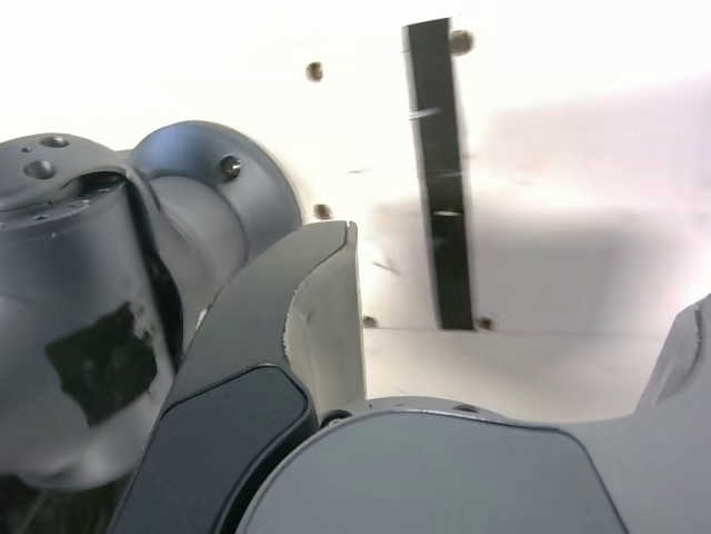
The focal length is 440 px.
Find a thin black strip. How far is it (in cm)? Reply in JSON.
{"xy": [433, 105], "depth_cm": 18.4}
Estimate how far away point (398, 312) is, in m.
0.242
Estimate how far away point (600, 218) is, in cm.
18.7
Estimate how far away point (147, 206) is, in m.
0.157
